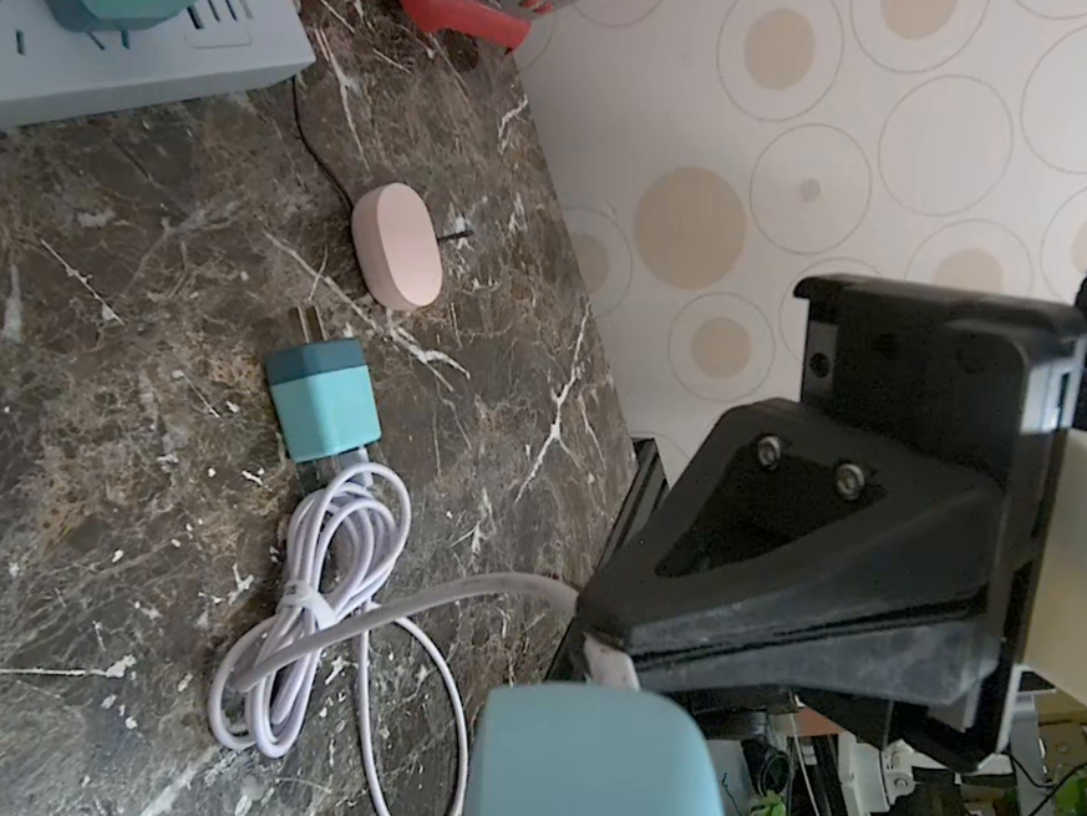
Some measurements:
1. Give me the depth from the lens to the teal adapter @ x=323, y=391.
13.8 in
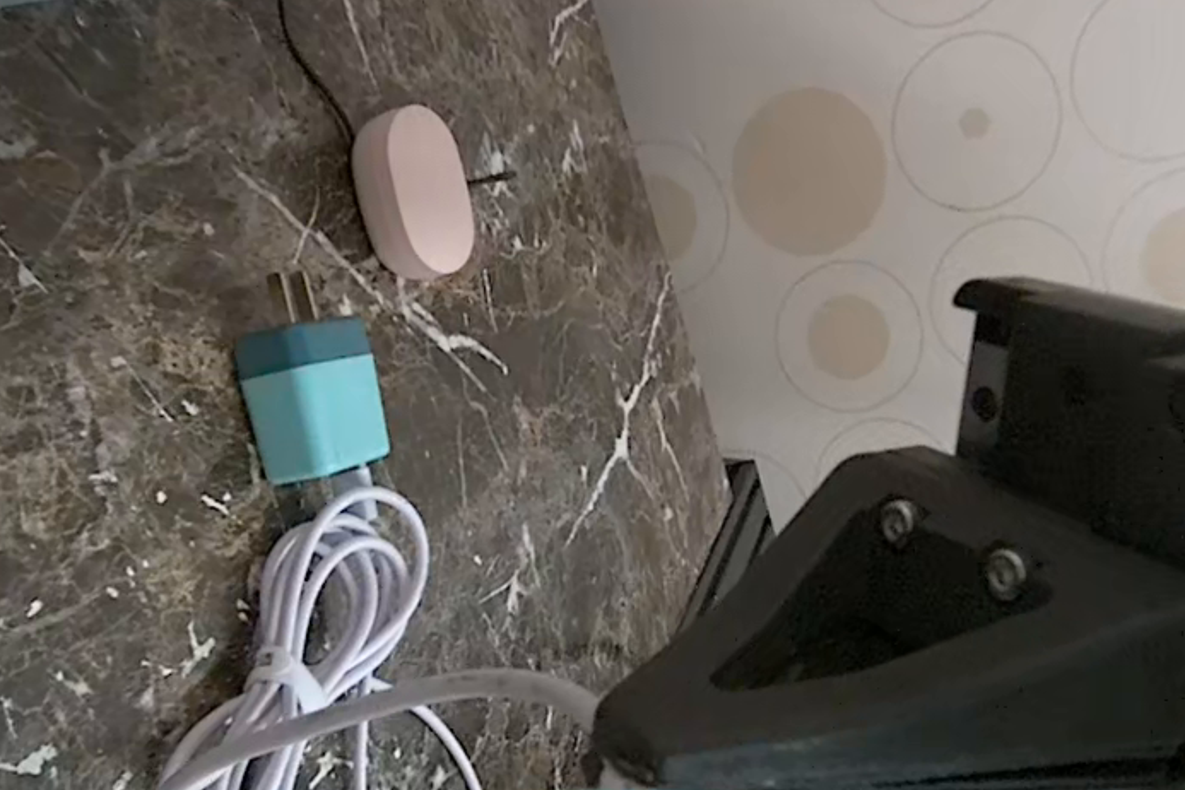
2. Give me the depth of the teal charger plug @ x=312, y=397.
13.8 in
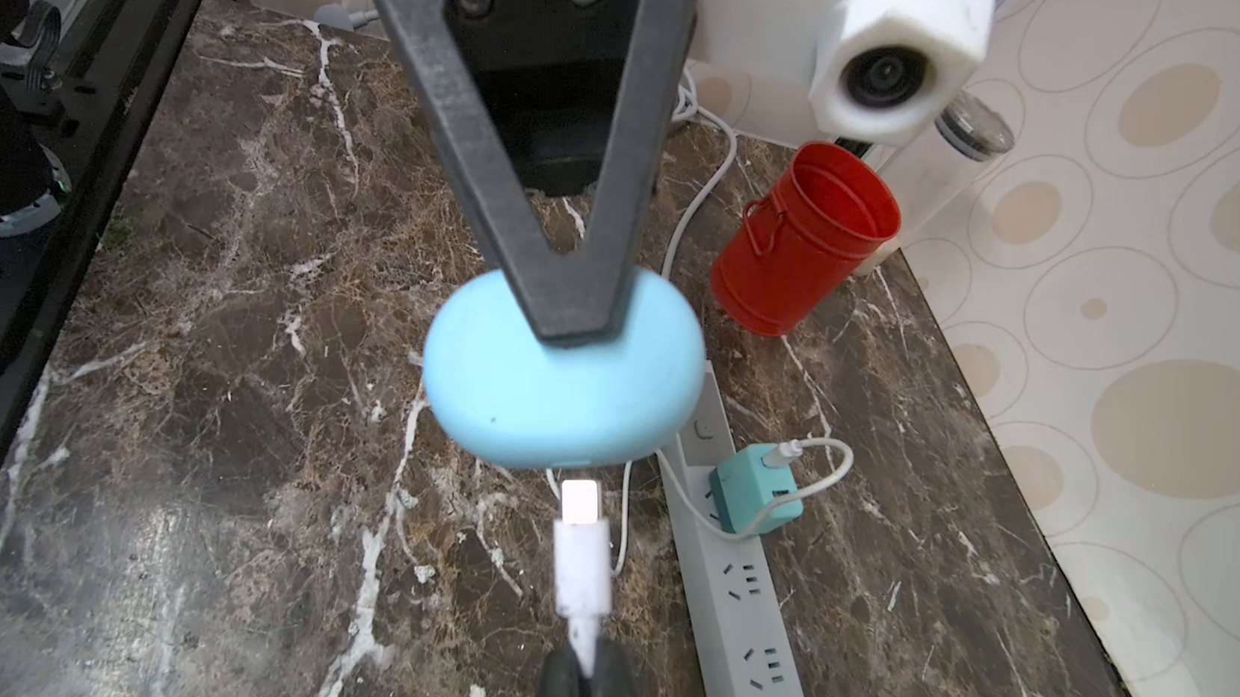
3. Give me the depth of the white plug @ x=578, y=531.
3.8 in
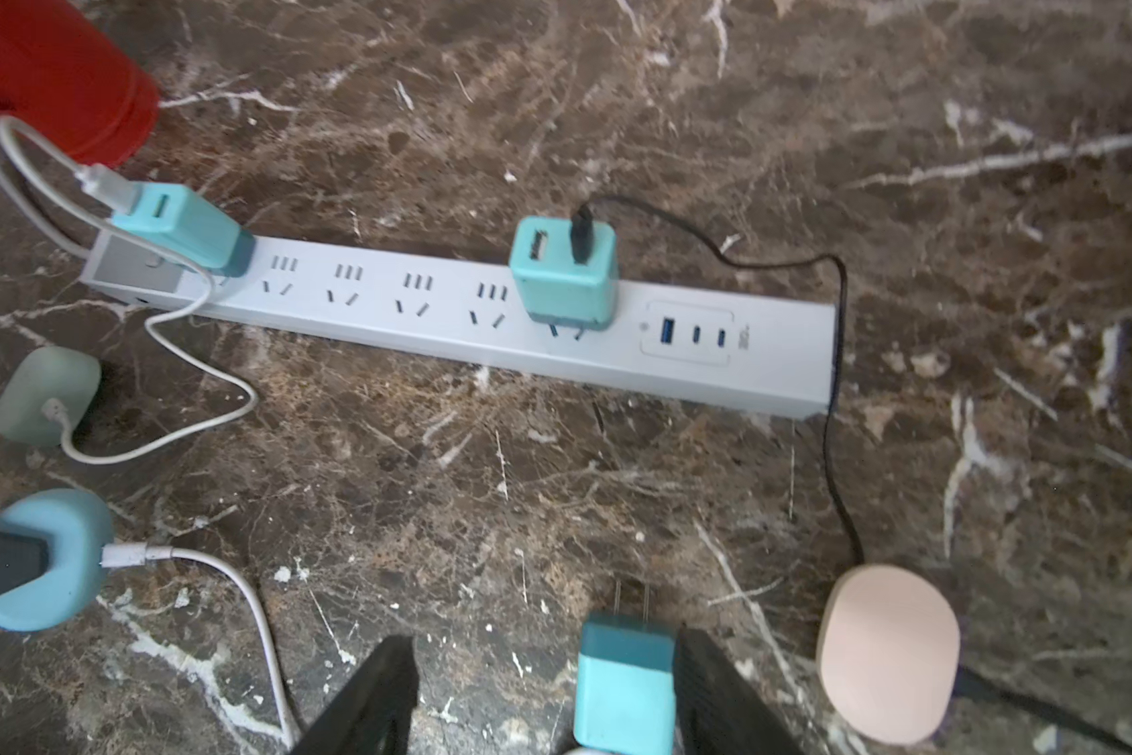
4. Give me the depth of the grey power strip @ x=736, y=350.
8.0 in
